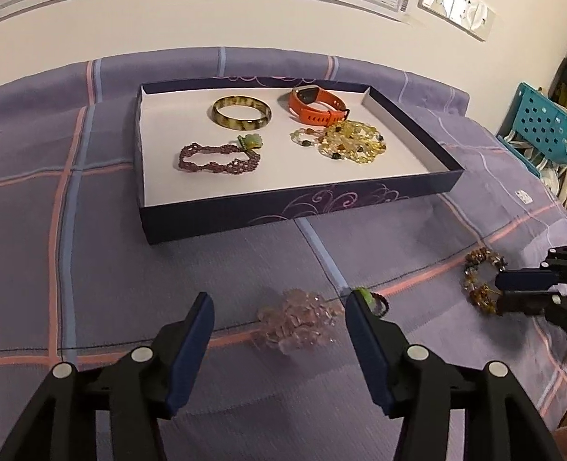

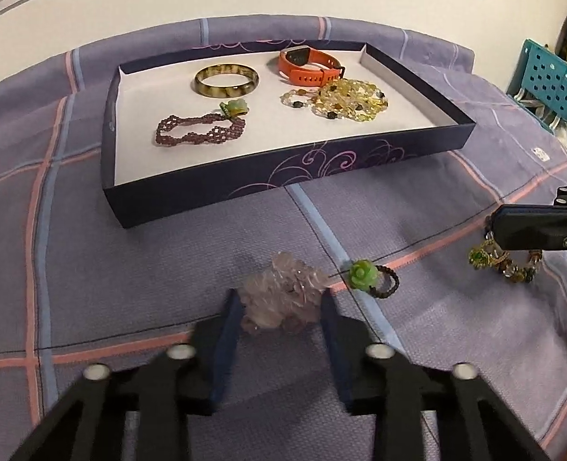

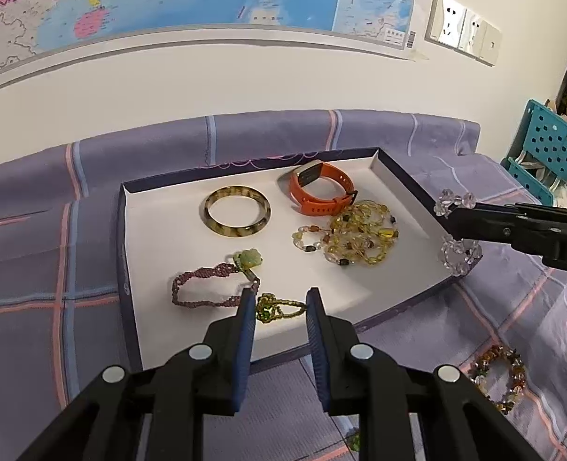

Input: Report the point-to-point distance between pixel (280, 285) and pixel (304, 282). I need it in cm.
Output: I'd say 2.0 cm.
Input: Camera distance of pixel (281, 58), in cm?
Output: Close to 30.1 cm.
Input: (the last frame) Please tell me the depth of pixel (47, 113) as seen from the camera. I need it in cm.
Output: It's roughly 22.1 cm from the lens.
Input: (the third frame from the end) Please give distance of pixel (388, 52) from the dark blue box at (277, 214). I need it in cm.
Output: Around 42.2 cm.
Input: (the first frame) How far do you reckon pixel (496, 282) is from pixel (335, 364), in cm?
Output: Looks like 15.7 cm.
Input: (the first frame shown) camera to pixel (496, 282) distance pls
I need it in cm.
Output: I'd say 18.7 cm.
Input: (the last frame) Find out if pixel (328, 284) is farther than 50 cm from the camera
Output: no
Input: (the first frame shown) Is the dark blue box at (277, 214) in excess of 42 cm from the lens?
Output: no
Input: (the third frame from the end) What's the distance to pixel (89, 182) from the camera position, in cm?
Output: 18.5 cm, roughly.
